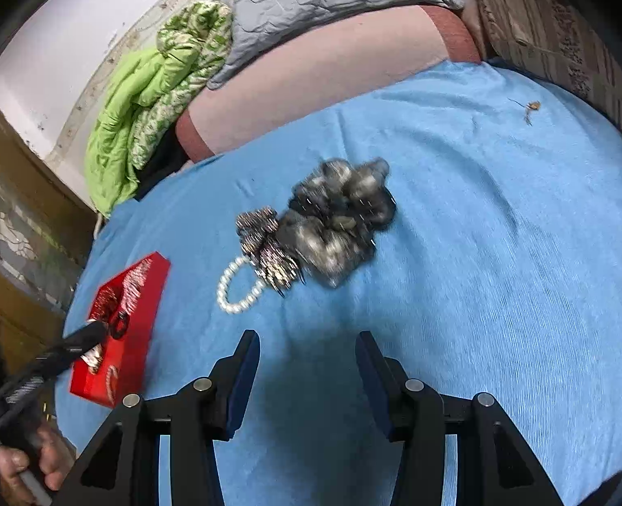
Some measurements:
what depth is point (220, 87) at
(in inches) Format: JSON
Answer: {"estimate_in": 18.6}
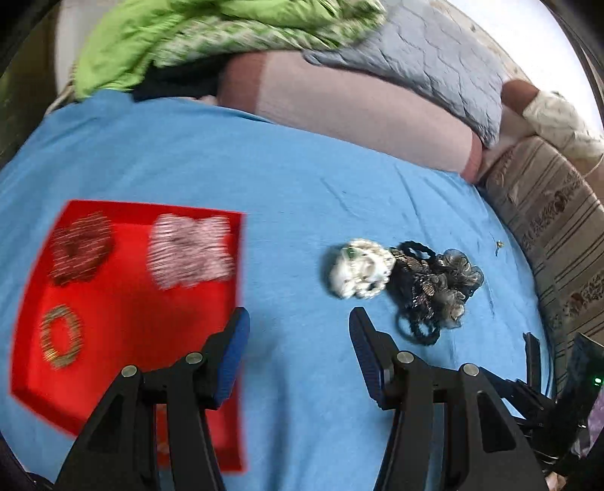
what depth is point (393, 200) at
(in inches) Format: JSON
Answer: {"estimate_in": 15.1}
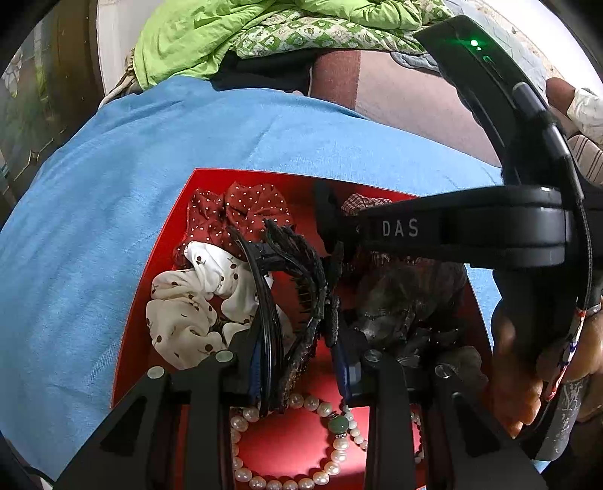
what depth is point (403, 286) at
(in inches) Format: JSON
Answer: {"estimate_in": 4.9}
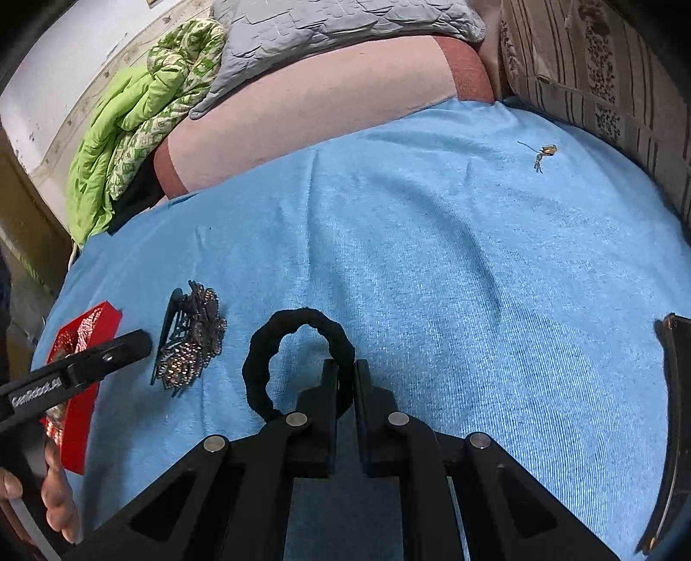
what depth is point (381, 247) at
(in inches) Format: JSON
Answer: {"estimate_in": 7.9}
